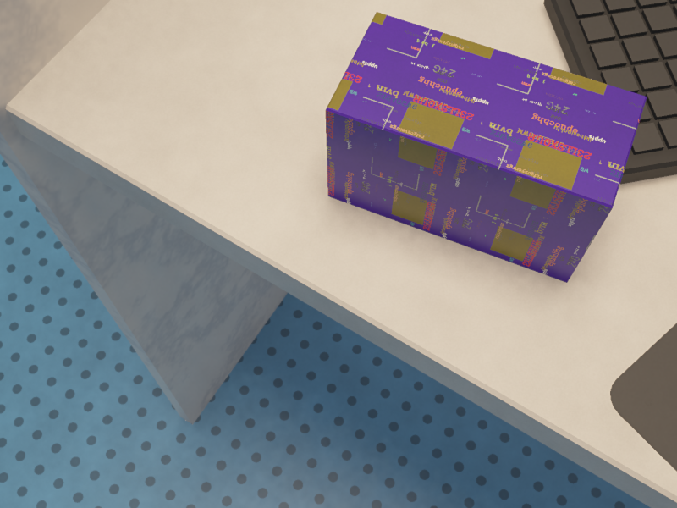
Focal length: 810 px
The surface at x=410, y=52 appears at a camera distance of 0.378 metres.
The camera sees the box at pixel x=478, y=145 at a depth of 0.355 metres.
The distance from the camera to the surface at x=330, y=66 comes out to 0.473 metres.
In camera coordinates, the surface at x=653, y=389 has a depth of 0.387 metres.
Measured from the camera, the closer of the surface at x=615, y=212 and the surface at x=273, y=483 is the surface at x=615, y=212.
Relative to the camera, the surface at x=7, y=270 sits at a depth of 1.171 metres.
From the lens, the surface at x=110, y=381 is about 1.098 metres away.
